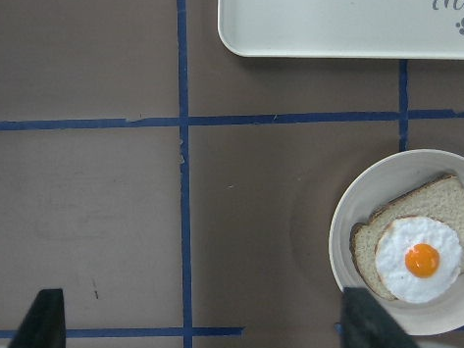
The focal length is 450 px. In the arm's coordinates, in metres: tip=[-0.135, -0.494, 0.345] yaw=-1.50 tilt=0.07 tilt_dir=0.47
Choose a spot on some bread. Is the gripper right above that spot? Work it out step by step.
Bread: pixel (440, 199)
Going straight down, the gripper lands at: (184, 176)
Gap right in the image ≈ 0.272 m
Gap up in the image ≈ -0.025 m
Image right, in the arm's axes = (cos(yaw), sin(yaw)) = (cos(-1.50), sin(-1.50)) = (0.071, -0.997)
Image up, in the arm's axes = (-sin(yaw), cos(yaw)) = (0.997, 0.071)
Move = gap right × image right + gap up × image up = 0.272 × (0.071, -0.997) + (-0.025) × (0.997, 0.071) = (-0.006, -0.273) m
Goal = tip + move = (-0.135, -0.494) + (-0.006, -0.273) = (-0.141, -0.767) m
Length of the move = √((-0.006)² + (-0.273)²) = 0.273 m
Lined up (within 0.02 m)? 0.273 ≥ 0.02, so no
